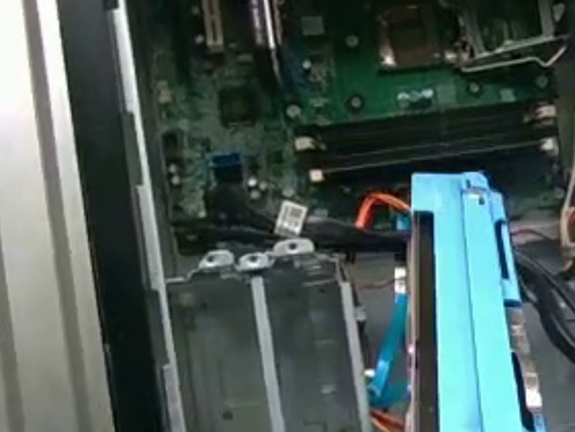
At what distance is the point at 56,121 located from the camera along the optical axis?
1.768 ft

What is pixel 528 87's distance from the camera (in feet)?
1.64

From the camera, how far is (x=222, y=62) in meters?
0.52

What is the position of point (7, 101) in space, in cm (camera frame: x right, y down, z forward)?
(-17.1, -7.0, 54.2)

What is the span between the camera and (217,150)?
50.9cm

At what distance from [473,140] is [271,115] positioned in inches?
4.92

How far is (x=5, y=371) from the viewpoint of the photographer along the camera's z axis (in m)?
0.53

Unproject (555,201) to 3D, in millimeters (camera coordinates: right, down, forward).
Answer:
(168, -9, 494)

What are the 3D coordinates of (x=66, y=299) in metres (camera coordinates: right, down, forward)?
(-0.134, 0.052, 0.527)

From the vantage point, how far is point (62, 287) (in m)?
0.53

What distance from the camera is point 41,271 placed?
53.0 cm

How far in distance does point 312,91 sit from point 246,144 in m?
0.05

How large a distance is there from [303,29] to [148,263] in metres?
0.22

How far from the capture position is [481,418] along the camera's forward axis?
0.14 meters

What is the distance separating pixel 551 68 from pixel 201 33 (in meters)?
0.22

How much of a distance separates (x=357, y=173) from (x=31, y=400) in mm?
244

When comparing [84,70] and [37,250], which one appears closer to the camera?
[84,70]

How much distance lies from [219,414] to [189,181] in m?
0.14

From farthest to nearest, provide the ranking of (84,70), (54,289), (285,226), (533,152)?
(54,289), (533,152), (285,226), (84,70)

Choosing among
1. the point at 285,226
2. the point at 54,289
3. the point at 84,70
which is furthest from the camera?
the point at 54,289

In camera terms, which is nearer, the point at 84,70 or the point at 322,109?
the point at 84,70

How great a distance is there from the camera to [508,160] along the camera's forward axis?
1.618 feet
